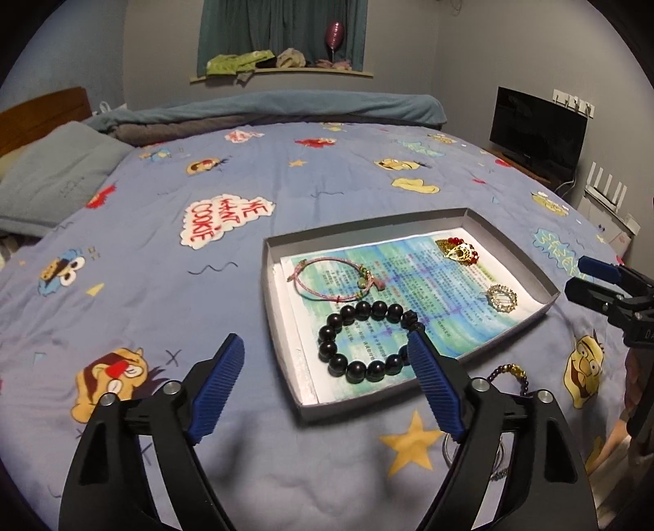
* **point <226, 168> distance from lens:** 20.9 inches
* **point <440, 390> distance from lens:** 2.9 inches
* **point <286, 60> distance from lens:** 65.6 inches
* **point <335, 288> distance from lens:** 10.1 inches
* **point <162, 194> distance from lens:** 17.1 inches
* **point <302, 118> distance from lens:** 38.9 inches
